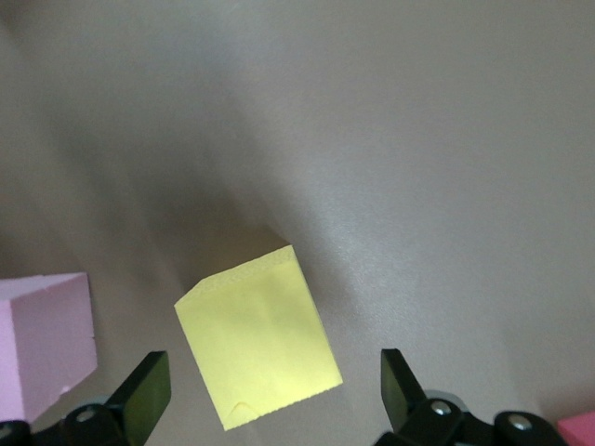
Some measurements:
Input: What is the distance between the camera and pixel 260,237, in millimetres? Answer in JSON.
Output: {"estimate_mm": 218}
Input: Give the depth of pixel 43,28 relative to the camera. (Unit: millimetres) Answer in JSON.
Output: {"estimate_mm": 207}
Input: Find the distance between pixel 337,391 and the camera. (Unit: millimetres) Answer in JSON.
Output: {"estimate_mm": 224}
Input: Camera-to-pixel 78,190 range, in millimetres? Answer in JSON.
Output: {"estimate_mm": 212}
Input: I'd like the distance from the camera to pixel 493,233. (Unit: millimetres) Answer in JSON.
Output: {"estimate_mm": 225}
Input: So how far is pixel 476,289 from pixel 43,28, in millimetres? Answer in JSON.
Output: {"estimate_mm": 303}
